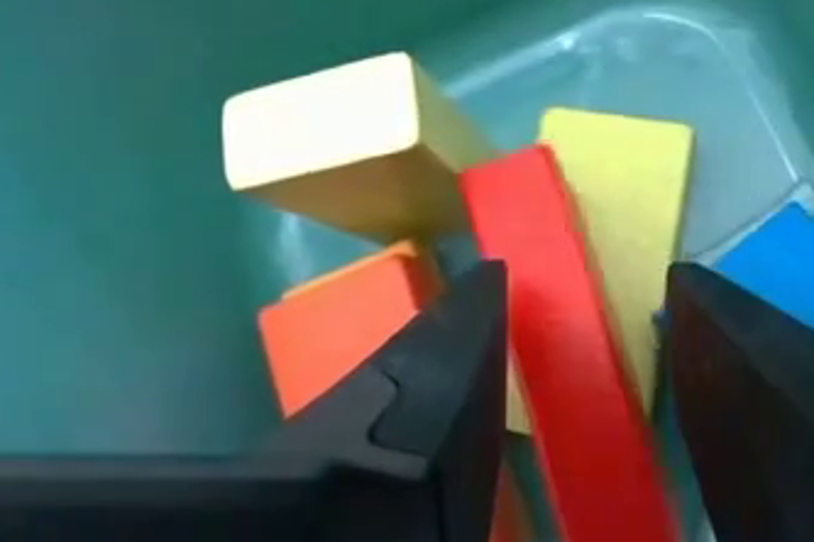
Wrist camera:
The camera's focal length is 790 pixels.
If the photo were flipped vertically, which side would the bin at pixel x=15, y=164 be on, right or left?
A. right
B. left
B
Would rotating the camera to the left push the bin at pixel x=15, y=164 further from the centre of view?
A. no
B. yes
A
